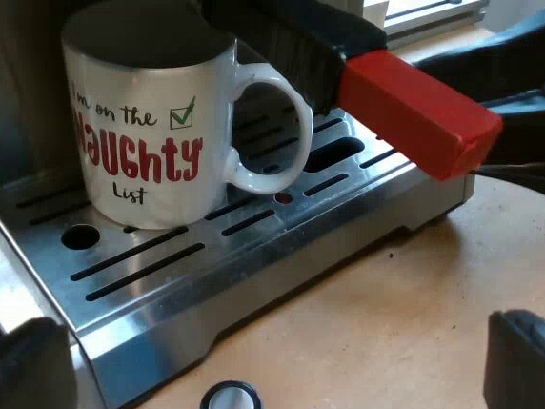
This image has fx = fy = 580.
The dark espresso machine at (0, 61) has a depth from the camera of 28 cm.
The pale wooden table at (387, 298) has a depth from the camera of 36 cm.
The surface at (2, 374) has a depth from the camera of 9 cm.
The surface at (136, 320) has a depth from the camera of 27 cm.
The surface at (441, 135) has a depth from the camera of 15 cm.
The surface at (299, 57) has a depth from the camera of 18 cm.
